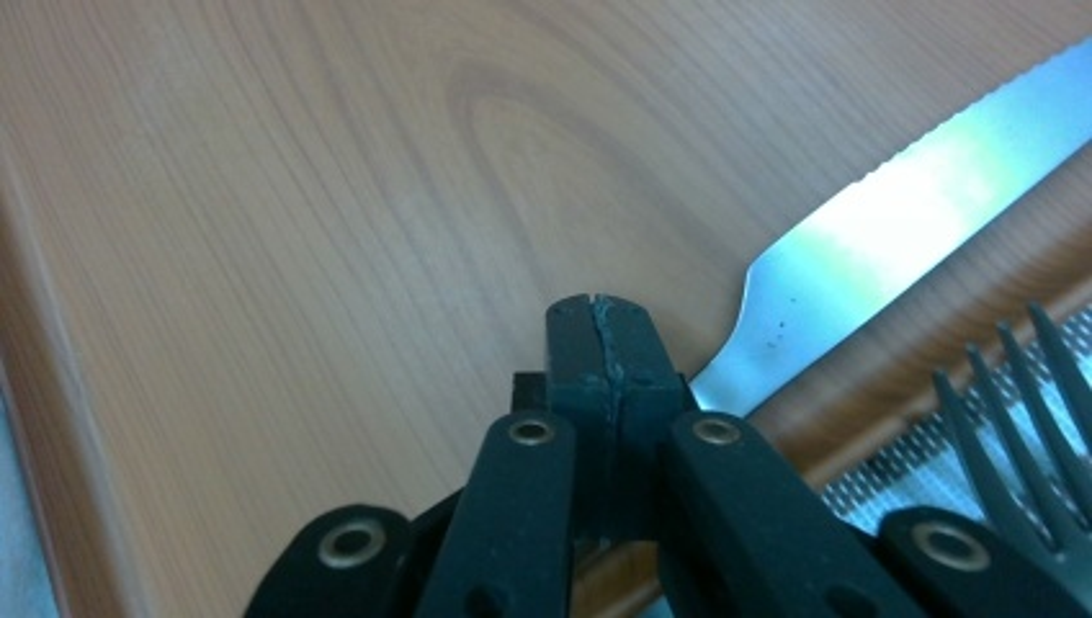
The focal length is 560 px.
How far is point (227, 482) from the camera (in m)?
0.131
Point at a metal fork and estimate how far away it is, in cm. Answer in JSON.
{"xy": [1052, 542], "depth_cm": 7.2}
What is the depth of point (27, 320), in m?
0.160
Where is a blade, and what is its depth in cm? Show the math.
Location: (866, 245)
Edges: (863, 182), (931, 266)
Span in the image = sqrt((931 - 863)**2 + (266 - 182)**2) = 108 px
Actual span ~ 2.0 cm
Depth = focal length * actual span / span in the image = 560 * 2.0 / 108 = 10.4 cm
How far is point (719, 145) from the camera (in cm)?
11.7
